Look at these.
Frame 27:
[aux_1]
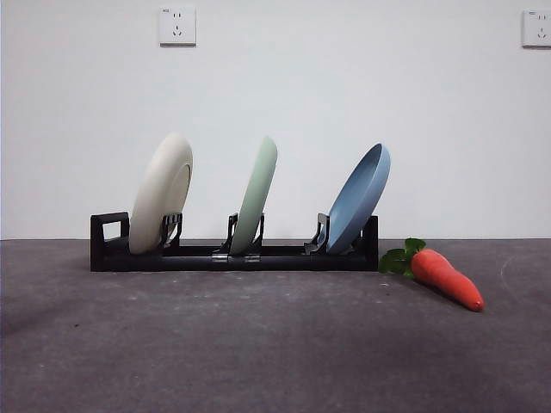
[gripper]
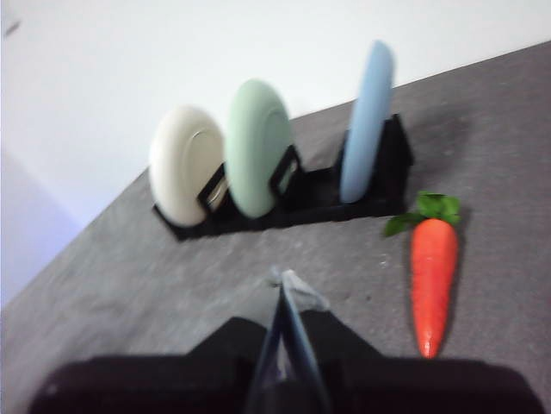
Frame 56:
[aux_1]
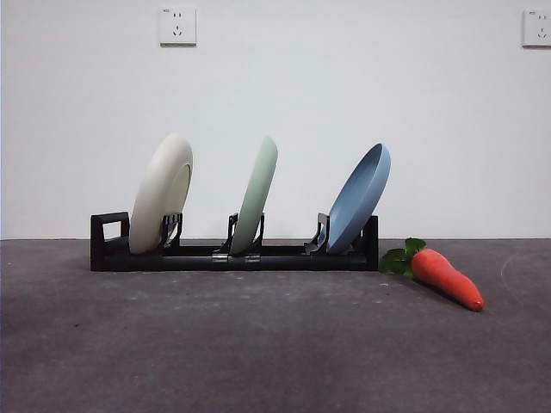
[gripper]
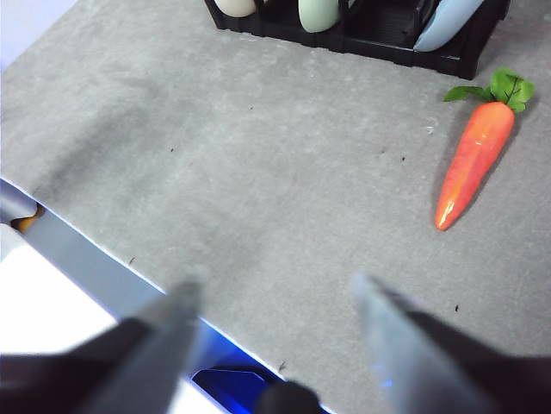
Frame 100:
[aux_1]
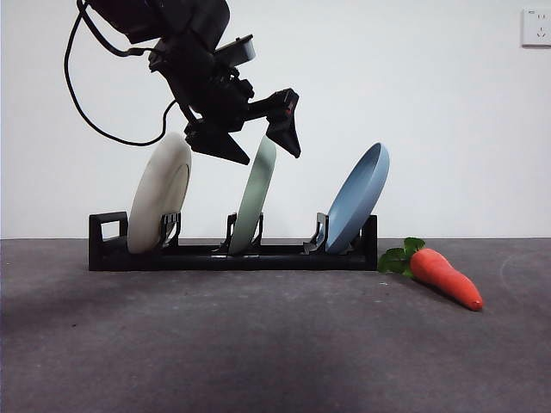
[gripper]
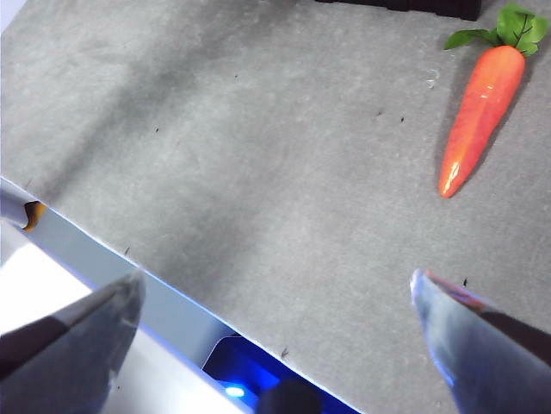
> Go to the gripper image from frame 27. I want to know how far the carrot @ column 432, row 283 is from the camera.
34.8 cm.
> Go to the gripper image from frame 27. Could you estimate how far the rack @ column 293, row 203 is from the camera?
58.3 cm.
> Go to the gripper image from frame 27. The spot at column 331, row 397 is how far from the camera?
6.7 cm.
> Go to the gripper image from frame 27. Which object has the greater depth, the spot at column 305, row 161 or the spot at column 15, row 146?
The spot at column 15, row 146.
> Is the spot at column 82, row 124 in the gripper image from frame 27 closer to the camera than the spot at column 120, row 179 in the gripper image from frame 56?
No.
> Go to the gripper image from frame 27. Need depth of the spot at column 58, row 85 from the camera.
106.6 cm.
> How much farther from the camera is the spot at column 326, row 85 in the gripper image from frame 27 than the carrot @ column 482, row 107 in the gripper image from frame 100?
50.3 cm.
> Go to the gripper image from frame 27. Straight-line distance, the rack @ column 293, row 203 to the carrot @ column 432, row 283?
27.4 cm.
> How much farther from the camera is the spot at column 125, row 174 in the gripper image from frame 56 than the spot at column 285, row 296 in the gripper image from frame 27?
41.4 cm.
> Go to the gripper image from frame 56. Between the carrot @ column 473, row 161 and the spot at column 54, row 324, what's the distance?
47.9 cm.
